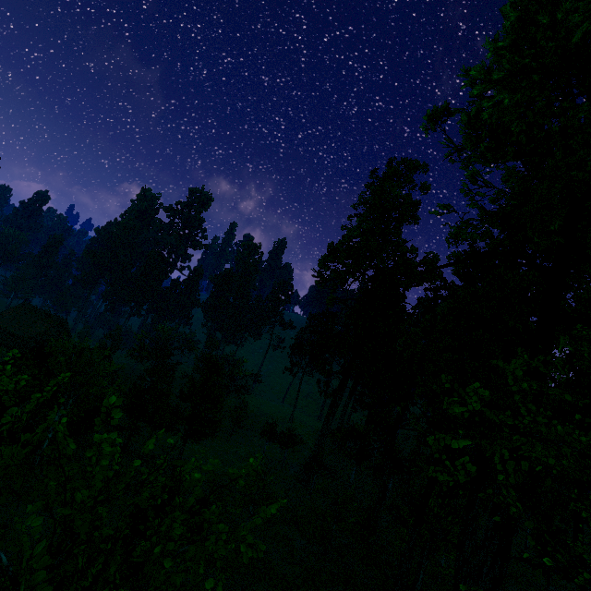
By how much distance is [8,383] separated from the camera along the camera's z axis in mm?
4508

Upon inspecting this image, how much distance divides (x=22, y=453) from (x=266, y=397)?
73.7 meters

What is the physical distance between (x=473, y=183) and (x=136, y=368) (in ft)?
251

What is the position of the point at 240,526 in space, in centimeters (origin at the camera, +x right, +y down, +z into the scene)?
(-90, 379, 484)

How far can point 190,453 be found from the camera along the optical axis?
117 ft

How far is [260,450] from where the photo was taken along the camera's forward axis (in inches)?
1751

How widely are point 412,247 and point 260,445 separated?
128 feet

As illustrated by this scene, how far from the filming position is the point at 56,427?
12.2 feet

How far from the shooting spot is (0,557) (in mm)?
2443

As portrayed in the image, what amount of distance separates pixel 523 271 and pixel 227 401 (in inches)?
2263

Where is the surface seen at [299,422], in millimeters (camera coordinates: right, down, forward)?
(855, 26117, 60781)

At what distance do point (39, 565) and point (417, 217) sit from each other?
2348 inches

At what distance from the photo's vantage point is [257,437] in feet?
172

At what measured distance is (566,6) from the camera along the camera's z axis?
638 cm

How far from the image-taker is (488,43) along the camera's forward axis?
796cm

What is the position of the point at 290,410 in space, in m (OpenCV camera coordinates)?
(-1.19, 27.02, 69.44)

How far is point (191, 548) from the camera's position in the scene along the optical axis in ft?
14.4
